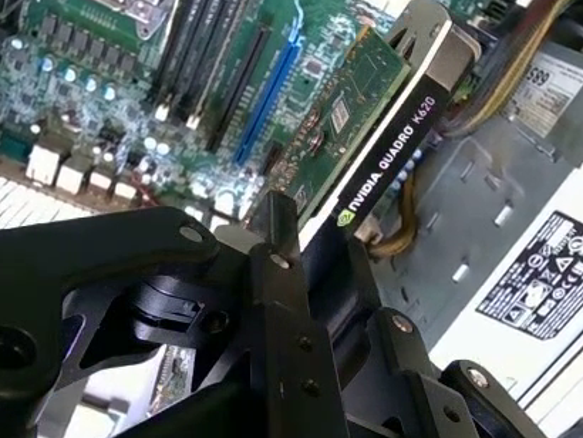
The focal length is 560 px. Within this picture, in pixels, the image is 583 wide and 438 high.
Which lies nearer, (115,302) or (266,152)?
(115,302)

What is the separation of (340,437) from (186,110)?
1.079 ft

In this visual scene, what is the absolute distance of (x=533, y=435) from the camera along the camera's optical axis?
103mm

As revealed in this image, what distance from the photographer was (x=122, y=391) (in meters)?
0.511

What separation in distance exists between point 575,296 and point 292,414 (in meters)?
0.259

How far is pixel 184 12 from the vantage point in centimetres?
35.5

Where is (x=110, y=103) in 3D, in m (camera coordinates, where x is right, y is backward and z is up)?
(-0.121, -0.379, 0.077)

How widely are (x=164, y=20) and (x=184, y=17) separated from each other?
13 millimetres

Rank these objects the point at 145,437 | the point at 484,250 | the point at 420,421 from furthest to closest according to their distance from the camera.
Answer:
1. the point at 484,250
2. the point at 420,421
3. the point at 145,437

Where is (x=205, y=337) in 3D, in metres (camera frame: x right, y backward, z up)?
(-0.017, -0.112, -0.024)

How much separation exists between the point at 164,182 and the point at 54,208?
0.078m

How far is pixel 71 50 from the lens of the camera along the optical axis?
0.364 m

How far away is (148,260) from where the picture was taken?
95 millimetres

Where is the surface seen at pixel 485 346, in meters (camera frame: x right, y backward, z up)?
(0.105, -0.299, -0.069)

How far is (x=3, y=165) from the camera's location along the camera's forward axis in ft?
1.218

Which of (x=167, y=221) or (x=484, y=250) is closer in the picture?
(x=167, y=221)

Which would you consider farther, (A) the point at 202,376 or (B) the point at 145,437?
(A) the point at 202,376

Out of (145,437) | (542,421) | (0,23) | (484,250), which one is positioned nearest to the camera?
(145,437)

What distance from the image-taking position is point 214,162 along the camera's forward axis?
0.400 meters

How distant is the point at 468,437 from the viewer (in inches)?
3.42

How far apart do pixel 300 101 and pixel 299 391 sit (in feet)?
1.056

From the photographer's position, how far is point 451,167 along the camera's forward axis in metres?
0.369

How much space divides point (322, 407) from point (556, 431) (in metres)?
0.581
